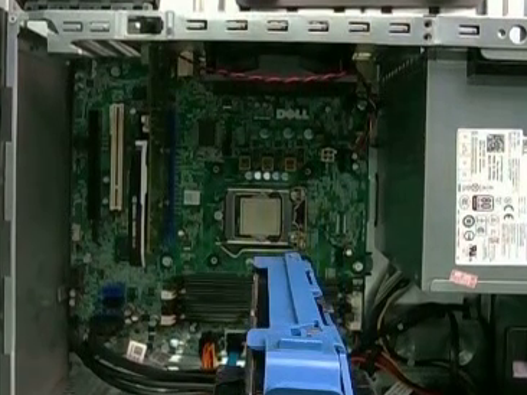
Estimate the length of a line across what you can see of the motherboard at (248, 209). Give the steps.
Real size ≈ 24.3 cm
Edges: (72, 207), (367, 211)
Size in pixels = √((367 - 72)² + (211 - 207)²) = 295 px
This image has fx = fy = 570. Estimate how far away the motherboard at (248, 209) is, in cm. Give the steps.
Depth = focal length × real size / size in pixels = 570 × 24.3 / 295 = 47.0 cm
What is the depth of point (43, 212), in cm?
38.9
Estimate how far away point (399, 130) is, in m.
0.396
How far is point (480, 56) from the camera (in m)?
0.315
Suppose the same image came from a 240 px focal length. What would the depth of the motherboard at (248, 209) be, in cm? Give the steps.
Depth = focal length × real size / size in pixels = 240 × 24.3 / 295 = 19.8 cm
